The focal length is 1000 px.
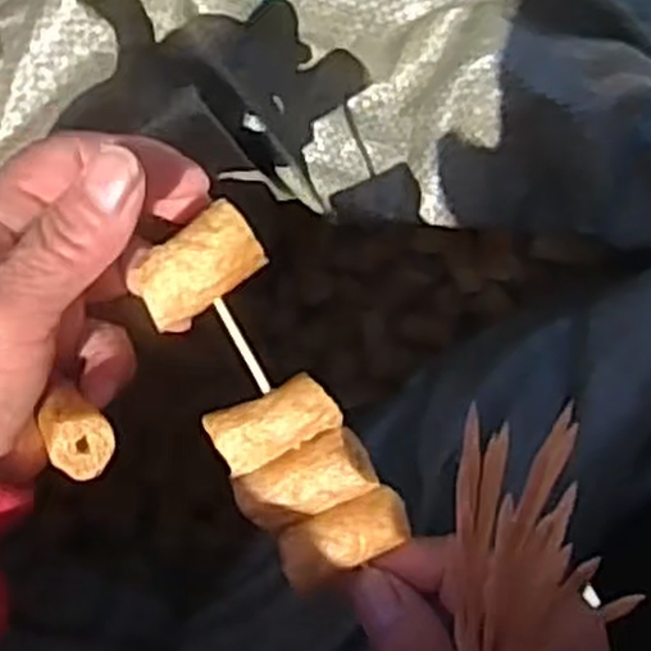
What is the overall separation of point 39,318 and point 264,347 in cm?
34.8

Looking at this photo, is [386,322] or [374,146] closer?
[374,146]

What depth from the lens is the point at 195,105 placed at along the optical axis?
409 millimetres

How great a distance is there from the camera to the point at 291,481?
0.305 meters

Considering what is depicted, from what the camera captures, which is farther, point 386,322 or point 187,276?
point 386,322

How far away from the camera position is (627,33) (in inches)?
17.27

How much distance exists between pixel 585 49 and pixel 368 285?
0.594 ft

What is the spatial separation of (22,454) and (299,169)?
0.200 metres

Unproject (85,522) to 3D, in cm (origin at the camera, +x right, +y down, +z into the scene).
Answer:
(-13.9, 11.4, 56.4)

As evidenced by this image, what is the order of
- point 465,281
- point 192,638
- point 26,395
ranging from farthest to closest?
point 465,281
point 192,638
point 26,395

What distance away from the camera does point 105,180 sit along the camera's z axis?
0.270 meters

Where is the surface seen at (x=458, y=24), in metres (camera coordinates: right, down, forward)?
(0.055, -0.125, 0.433)

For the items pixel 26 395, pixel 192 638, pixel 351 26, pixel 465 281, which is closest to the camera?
pixel 26 395

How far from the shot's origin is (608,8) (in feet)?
1.414

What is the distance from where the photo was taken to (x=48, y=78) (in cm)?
39.1

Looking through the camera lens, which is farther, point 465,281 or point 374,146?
point 465,281

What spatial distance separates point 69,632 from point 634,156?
0.343 m

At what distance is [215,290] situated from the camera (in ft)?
0.985

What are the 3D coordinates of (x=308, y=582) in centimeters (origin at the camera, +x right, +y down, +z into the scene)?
(-0.5, 7.9, 30.4)

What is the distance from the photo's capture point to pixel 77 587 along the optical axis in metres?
0.503

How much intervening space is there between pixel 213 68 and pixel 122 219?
0.165 meters

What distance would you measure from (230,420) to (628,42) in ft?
0.832

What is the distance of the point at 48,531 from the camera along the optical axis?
0.545 meters
